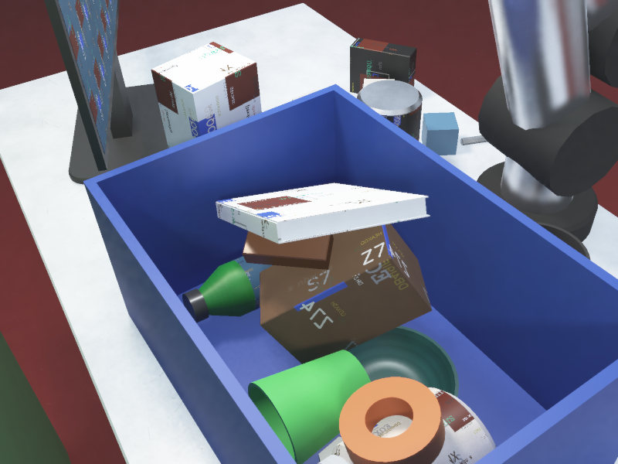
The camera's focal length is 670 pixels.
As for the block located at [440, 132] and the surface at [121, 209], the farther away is the block located at [440, 132].
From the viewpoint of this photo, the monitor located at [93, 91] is 60.8cm away.
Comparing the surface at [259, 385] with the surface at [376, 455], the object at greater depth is the surface at [259, 385].
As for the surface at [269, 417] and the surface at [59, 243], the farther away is the surface at [59, 243].
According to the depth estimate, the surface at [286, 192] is 61.2cm from the camera.
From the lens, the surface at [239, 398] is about 39.5cm away.
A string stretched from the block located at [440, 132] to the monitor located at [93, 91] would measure 42.1cm.
